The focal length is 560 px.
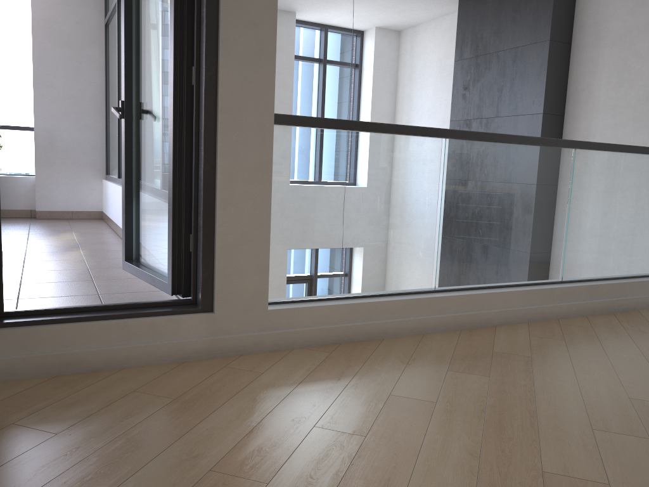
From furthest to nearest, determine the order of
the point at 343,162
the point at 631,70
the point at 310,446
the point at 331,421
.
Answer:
the point at 631,70
the point at 343,162
the point at 331,421
the point at 310,446

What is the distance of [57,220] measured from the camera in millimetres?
6745

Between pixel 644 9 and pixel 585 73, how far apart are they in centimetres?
76

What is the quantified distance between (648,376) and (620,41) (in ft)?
13.3

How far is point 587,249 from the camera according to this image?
3668mm

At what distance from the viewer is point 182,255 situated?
2.60 m

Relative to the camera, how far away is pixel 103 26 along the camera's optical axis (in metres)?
6.81

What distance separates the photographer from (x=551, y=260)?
3531 mm

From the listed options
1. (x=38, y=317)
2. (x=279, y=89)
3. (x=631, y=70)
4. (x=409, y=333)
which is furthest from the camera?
(x=279, y=89)

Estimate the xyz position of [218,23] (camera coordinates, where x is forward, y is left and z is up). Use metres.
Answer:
(2.36, 0.45, 0.92)

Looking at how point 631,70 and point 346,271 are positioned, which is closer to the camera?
point 346,271

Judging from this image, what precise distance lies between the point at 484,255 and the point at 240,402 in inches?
71.6

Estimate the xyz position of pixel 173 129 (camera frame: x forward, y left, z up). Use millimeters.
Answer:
(2501, 670, 509)

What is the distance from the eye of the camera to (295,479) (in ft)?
5.14

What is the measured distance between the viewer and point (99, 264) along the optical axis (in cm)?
406

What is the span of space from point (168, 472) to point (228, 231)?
1.14m

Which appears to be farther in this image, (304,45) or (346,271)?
(304,45)

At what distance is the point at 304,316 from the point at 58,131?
17.6ft

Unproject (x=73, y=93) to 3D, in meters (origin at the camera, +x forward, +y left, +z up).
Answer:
(6.77, 3.02, 1.81)

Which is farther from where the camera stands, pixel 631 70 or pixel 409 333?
pixel 631 70

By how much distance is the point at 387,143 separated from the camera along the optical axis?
288cm

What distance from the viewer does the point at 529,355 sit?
275 centimetres

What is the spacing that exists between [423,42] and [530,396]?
6.89 metres
